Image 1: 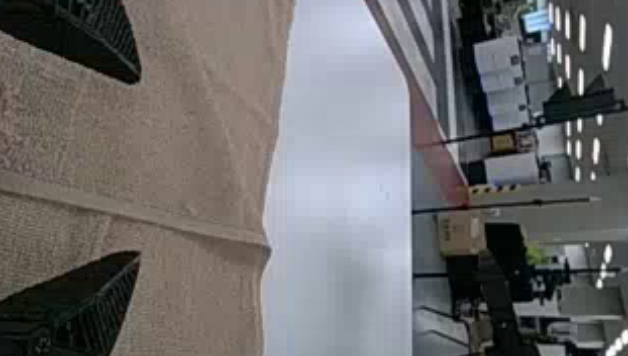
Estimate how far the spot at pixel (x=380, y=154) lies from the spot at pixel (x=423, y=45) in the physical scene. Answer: 4850 millimetres
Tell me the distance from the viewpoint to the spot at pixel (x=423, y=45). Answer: 5189 millimetres
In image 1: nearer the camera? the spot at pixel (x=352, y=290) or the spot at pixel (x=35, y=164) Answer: the spot at pixel (x=35, y=164)
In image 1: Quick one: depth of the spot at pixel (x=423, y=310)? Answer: 3786 millimetres
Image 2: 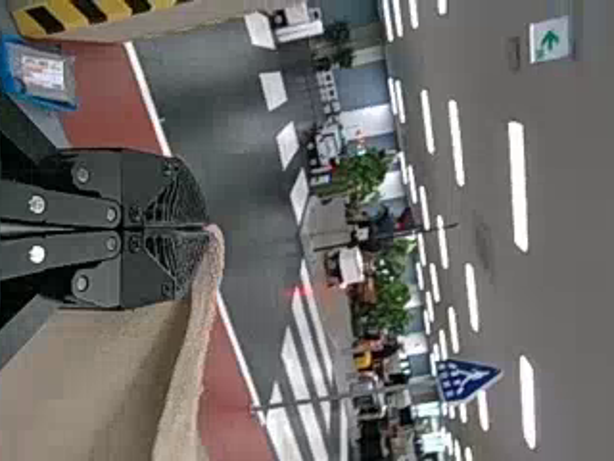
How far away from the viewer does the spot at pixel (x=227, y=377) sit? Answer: 3154 millimetres
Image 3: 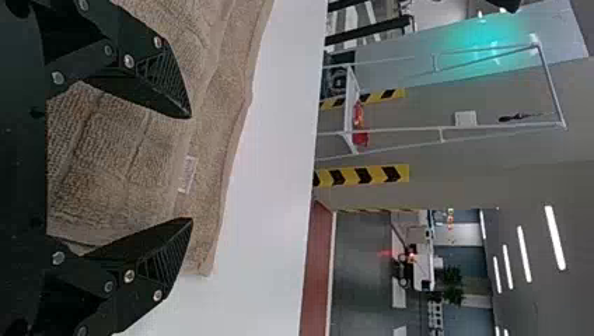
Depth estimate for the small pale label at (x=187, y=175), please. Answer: 215 millimetres
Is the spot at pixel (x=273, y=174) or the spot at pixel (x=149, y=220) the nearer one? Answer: the spot at pixel (x=149, y=220)
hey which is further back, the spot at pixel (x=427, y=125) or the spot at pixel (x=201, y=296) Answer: the spot at pixel (x=427, y=125)
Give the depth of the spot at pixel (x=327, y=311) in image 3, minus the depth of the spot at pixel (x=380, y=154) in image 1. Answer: 1905 millimetres
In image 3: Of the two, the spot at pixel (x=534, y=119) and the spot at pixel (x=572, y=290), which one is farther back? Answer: the spot at pixel (x=572, y=290)
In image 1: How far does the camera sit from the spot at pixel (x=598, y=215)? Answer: 5428 millimetres
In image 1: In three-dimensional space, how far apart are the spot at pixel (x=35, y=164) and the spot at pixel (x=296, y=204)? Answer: 282 millimetres
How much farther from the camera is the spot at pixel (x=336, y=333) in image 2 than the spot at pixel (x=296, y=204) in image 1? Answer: 7662 millimetres
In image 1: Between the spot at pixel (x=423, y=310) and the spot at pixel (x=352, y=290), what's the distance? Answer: 3475 millimetres
